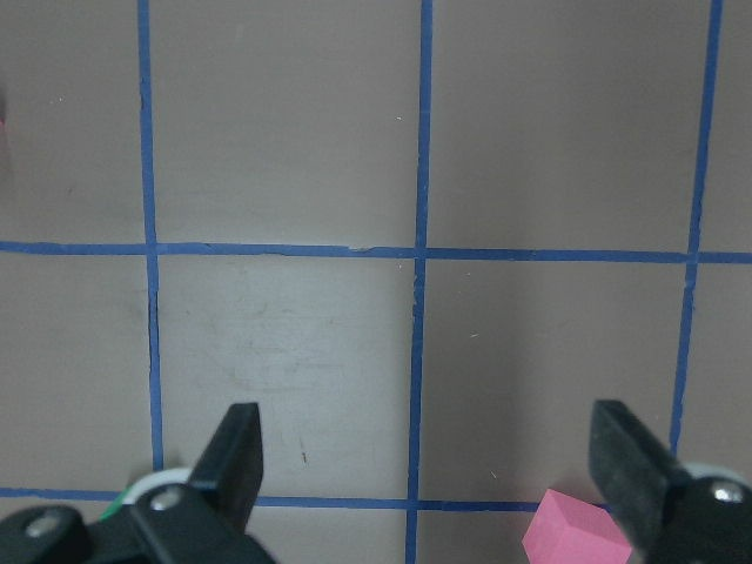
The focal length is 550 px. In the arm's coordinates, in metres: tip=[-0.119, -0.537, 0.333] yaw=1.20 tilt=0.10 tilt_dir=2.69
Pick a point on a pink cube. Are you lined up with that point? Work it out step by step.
Pink cube: at (570, 531)
Where the gripper would land: (404, 283)
Gap right in the image: about 0.133 m
Gap up in the image: about -0.199 m
Image right, in the arm's axes = (cos(yaw), sin(yaw)) = (cos(1.20), sin(1.20)) = (0.362, 0.932)
Image up, in the arm's axes = (-sin(yaw), cos(yaw)) = (-0.932, 0.362)
Move = gap right * image right + gap up * image up = 0.133 * (0.362, 0.932) + (-0.199) * (-0.932, 0.362) = (0.234, 0.052) m
Target = tip + move = (-0.119, -0.537) + (0.234, 0.052) = (0.115, -0.485) m
Length of the move = sqrt(0.234^2 + 0.052^2) = 0.240 m
Lined up (within 0.02 m)? 0.240 >= 0.02, so no
